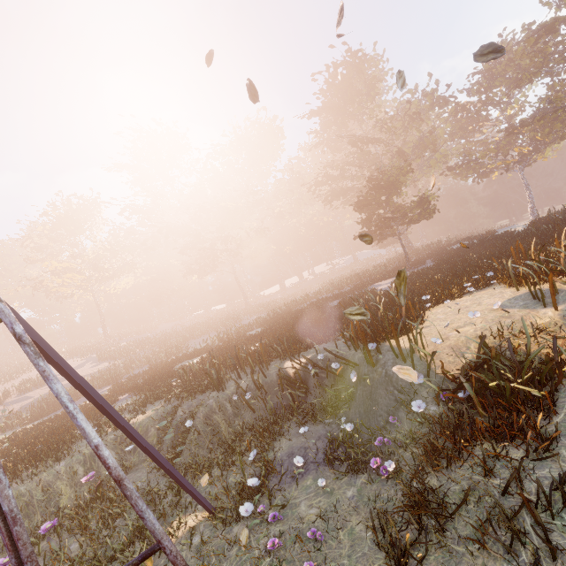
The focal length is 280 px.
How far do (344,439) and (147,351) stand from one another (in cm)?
3962

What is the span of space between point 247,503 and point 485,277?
993 centimetres

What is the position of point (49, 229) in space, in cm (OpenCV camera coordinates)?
(-4035, -926, 4900)

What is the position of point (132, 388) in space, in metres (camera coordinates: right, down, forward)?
(-10.29, 7.21, 19.31)

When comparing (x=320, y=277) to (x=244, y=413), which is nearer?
(x=244, y=413)

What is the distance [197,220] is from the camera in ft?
166

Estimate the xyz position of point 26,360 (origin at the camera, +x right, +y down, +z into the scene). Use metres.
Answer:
(-53.09, 16.05, 58.69)

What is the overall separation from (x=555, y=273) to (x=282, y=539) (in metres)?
9.19

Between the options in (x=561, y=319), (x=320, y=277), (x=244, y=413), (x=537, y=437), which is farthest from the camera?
(x=320, y=277)

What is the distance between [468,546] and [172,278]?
62163 millimetres

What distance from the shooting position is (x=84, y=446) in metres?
9.97

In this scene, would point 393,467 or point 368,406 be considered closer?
point 393,467

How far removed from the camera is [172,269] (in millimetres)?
60469

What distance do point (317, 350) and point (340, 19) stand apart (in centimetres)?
888

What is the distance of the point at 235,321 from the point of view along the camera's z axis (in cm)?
4291

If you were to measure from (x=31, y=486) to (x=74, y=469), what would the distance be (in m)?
1.03

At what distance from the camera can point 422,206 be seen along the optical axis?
22656mm

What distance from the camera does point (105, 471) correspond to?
9.22m

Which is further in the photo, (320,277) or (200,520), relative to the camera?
(320,277)

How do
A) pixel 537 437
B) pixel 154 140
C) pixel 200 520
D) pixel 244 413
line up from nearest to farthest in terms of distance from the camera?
pixel 537 437
pixel 200 520
pixel 244 413
pixel 154 140

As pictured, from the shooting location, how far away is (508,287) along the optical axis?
8906mm

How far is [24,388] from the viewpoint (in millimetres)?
33250

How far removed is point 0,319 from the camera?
89.1 inches
